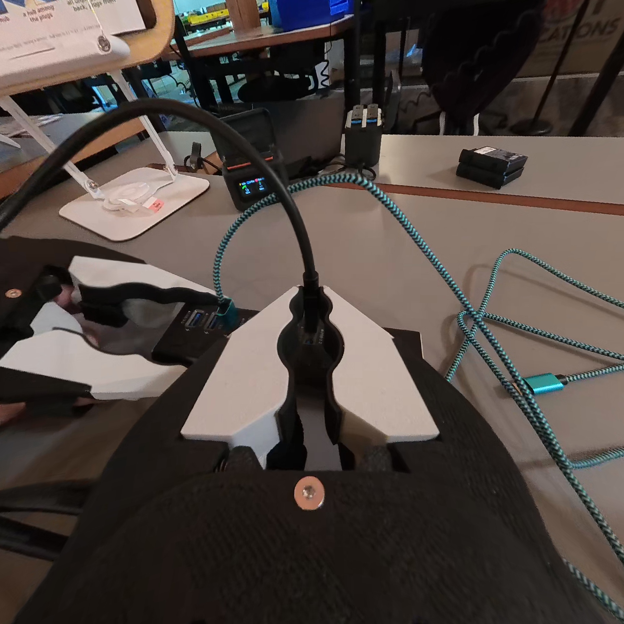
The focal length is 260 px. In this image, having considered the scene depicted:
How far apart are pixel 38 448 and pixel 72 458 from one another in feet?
0.107

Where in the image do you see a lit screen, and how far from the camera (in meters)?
(251, 187), 0.322 meters

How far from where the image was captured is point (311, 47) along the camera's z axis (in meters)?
1.288

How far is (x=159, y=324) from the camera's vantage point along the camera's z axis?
22.9 centimetres

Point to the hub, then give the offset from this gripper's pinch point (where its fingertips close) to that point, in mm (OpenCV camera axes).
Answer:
[199,324], offset (-76, 21, 23)

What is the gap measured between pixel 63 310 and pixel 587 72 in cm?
410.7

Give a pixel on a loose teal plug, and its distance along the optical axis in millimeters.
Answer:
(547, 384), 152 millimeters

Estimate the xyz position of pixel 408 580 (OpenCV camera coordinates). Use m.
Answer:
(0.015, 0.041, 0.040)

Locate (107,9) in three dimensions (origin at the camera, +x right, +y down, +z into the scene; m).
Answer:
(-0.207, -0.306, 0.265)

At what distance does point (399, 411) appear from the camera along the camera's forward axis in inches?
2.75

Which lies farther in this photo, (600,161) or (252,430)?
(600,161)

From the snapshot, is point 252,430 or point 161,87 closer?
point 252,430

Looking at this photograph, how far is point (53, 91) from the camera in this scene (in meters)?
2.241

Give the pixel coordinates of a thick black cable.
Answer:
[236, 135]

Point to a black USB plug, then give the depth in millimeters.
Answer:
(310,314), 142 millimeters

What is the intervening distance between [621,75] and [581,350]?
12.562 ft

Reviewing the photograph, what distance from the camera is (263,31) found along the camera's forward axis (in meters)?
1.559

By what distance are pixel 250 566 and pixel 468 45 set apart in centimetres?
176.3

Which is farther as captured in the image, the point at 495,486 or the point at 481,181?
the point at 481,181

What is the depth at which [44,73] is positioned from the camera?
284mm

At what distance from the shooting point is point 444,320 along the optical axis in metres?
0.198

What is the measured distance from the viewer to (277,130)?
0.439 m

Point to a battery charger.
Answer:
(363, 138)
